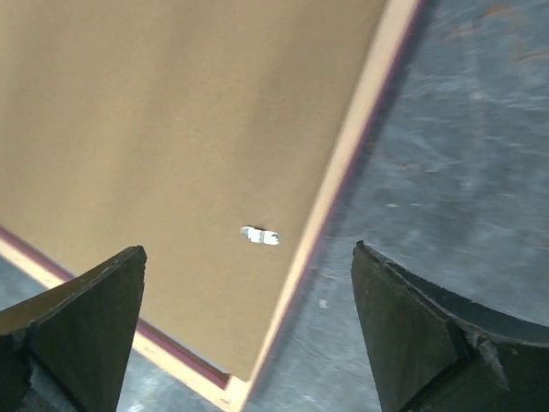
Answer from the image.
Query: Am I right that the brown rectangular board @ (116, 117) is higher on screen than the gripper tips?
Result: Yes.
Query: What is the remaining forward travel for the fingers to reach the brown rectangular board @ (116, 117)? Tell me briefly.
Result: 0.135 metres ahead.
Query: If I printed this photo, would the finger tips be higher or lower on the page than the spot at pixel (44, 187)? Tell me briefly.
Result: The finger tips are lower in the photo.
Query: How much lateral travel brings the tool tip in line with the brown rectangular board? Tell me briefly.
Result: 0.089 metres to the left or so.
